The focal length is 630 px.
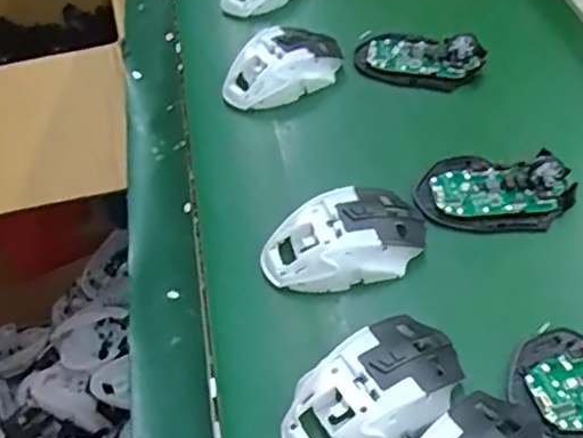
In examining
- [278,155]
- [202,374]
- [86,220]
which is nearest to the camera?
[202,374]

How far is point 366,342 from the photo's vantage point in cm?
37.7

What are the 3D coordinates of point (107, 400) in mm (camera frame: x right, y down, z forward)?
(-220, 218, 755)

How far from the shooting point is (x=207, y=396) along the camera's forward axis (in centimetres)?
39.7

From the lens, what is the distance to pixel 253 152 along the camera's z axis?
54.9 centimetres

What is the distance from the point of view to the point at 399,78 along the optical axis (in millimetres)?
583

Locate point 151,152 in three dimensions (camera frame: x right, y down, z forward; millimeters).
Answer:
(-115, -55, 524)

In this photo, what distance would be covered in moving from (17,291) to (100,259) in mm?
127

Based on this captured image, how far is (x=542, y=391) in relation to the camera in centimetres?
37.6

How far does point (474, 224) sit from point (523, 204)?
41mm

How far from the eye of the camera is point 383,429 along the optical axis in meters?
0.352

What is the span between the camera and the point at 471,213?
46.9 centimetres

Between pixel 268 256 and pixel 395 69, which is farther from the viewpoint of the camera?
pixel 395 69

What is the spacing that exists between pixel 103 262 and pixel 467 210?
59.0cm

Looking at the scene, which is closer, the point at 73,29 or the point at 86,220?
the point at 73,29

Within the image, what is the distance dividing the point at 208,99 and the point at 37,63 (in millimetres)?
288

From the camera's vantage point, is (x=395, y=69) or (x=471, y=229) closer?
(x=471, y=229)

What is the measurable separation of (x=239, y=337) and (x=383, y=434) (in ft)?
0.410

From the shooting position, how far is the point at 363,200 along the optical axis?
44.9 centimetres

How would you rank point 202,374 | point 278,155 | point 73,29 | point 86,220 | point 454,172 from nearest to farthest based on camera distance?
point 202,374 < point 454,172 < point 278,155 < point 73,29 < point 86,220

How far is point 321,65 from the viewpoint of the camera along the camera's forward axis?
0.575 meters

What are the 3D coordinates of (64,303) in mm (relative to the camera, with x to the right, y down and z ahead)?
(-326, 122, 912)

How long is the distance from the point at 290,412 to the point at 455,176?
0.755 feet
